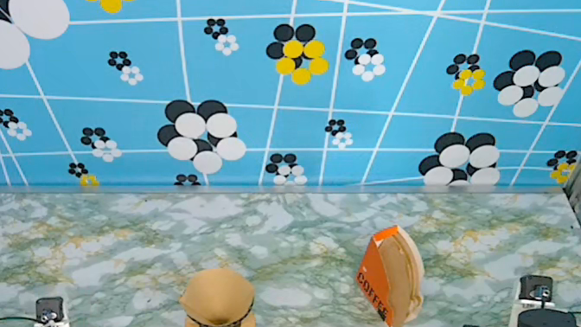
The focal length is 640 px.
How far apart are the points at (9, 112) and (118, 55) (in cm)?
23.8
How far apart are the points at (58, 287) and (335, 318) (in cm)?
47.4
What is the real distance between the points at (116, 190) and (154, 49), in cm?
29.9
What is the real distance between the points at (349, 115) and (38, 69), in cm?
54.7
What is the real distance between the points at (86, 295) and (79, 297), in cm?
1.2
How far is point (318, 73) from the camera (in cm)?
109.0
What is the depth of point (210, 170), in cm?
124.6
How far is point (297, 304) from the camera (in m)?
1.07
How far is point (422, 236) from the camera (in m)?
1.15
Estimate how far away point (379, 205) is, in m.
1.21
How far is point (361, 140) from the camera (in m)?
1.19
